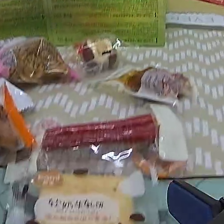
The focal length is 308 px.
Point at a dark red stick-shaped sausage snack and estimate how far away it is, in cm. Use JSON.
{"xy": [102, 132], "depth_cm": 20.4}
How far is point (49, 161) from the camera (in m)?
0.195
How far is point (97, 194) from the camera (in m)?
0.170
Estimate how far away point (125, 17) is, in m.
0.345
